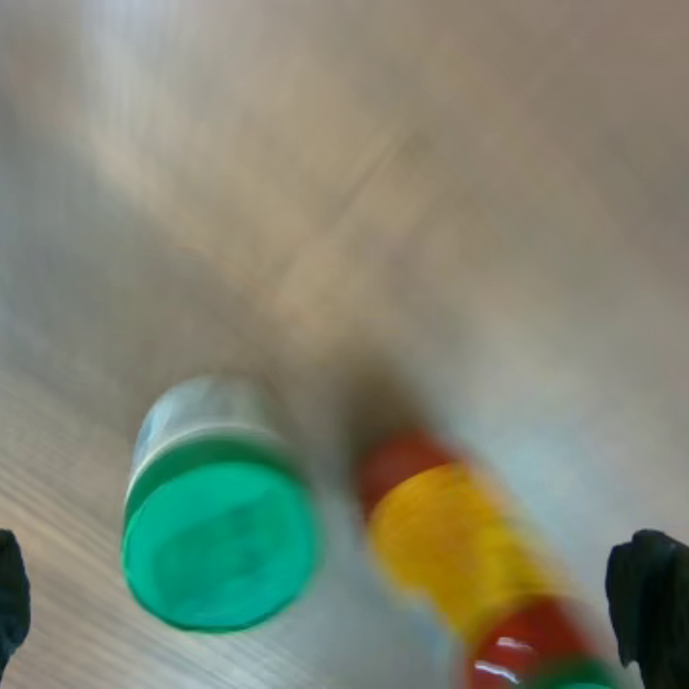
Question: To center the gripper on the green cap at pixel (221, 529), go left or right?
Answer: Left, I think.

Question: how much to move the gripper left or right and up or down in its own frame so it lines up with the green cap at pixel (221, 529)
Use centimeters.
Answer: Go 3.5 centimeters to the left and 7.5 centimeters down.

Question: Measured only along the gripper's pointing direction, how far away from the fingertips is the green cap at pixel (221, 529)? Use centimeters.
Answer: I'd say 9.0 centimeters.

